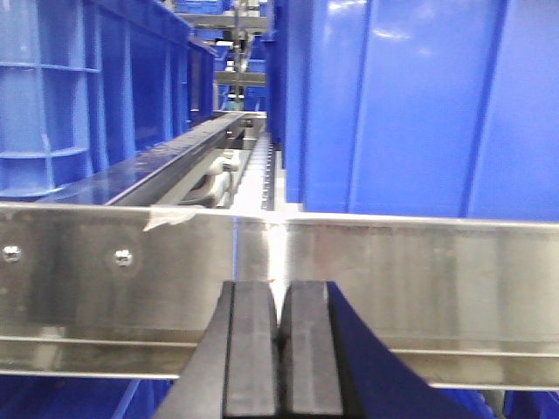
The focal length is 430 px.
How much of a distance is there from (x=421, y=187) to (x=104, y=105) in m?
0.25

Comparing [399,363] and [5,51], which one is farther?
[5,51]

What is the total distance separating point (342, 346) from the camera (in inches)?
3.34

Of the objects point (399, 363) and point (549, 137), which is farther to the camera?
point (549, 137)

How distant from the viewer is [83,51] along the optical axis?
292 millimetres

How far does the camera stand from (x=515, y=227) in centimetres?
22.0

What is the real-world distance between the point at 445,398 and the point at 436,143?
0.617 ft

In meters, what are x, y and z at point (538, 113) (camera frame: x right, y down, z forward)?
(0.138, -0.044, 0.232)

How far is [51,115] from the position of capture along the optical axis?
27.1cm

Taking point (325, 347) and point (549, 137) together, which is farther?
point (549, 137)

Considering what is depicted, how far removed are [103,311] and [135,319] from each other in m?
0.02

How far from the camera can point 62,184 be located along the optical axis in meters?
0.28

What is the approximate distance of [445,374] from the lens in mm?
230

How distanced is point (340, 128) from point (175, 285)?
0.12 m

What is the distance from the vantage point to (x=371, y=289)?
0.747ft

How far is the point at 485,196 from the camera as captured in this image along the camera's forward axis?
0.24 metres

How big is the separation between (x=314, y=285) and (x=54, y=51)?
24.4cm

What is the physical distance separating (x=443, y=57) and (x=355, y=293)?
0.13m

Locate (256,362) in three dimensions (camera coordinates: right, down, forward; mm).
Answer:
(-4, 32, 82)

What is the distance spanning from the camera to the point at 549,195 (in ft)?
0.80

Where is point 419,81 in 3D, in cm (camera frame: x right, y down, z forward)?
(7.4, -6.0, 22.9)
